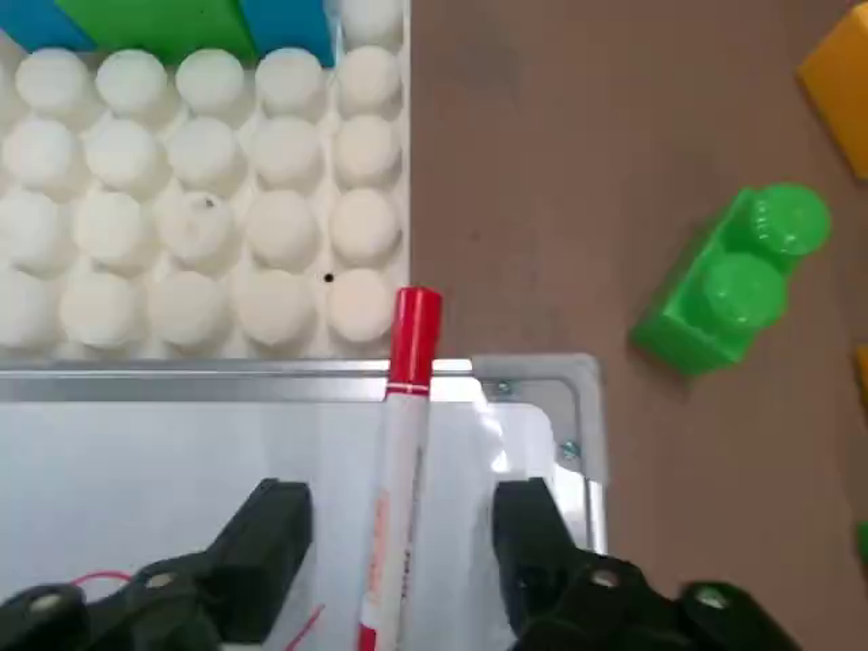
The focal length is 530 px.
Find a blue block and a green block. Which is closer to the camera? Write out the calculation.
Blue block: at (278, 23), depth ≈ 20.1 cm
Green block: at (722, 297), depth ≈ 16.8 cm
Depths: 16.8 < 20.1
Closer: green block
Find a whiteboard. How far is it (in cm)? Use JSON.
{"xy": [122, 487], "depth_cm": 18.0}
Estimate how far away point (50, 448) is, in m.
0.183
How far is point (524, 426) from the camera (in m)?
0.184
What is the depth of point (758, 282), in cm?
16.7
